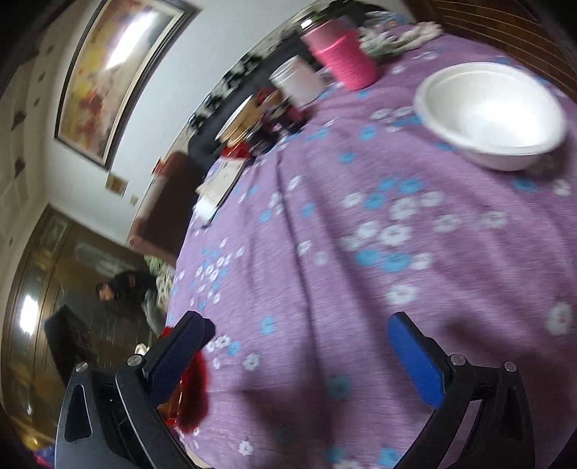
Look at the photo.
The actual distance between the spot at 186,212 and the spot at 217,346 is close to 151.4 cm.
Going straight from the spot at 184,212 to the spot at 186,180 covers 32.3 cm.
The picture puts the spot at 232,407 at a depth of 22.0 cm.
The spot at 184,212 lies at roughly 154.3 cm from the camera.
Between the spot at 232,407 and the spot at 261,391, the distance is 6.3 cm.
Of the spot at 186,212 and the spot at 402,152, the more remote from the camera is the spot at 186,212.
